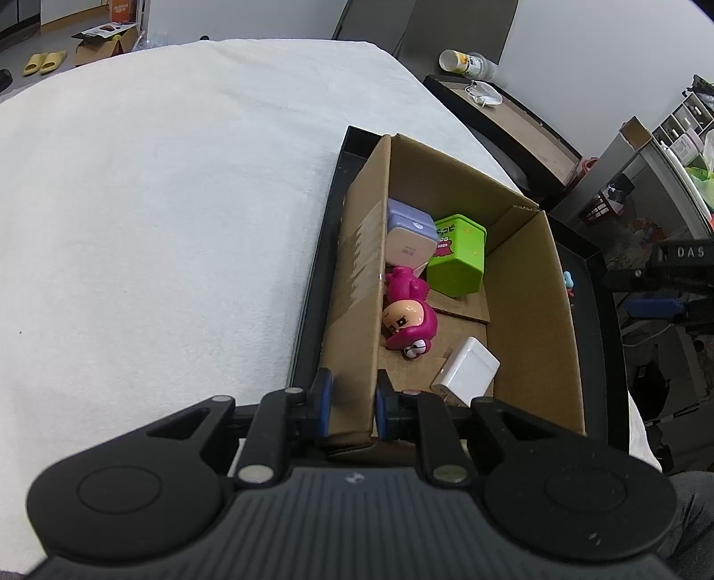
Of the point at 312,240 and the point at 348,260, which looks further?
the point at 312,240

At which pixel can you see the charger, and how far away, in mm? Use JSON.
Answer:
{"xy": [467, 371], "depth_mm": 225}

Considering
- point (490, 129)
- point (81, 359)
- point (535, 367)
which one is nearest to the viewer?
point (81, 359)

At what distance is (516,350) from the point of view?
23.5 centimetres

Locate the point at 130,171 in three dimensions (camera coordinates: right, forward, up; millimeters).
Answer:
(-203, 236, 117)

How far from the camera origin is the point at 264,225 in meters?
0.259

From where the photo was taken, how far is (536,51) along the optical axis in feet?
2.111

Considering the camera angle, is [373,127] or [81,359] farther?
[373,127]

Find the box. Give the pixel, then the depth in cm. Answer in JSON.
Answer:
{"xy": [357, 285], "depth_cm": 17.1}

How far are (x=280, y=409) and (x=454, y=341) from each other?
0.199 meters

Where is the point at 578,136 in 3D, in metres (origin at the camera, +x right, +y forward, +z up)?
(0.610, 0.672, 0.444)

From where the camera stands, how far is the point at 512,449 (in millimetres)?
62

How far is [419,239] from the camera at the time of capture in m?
0.234

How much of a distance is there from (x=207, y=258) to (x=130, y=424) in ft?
0.429

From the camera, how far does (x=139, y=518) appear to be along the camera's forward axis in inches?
1.59

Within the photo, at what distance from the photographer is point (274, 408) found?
89mm

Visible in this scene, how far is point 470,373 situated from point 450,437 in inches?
6.52

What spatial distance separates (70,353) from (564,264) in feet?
1.764

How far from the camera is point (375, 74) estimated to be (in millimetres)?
461
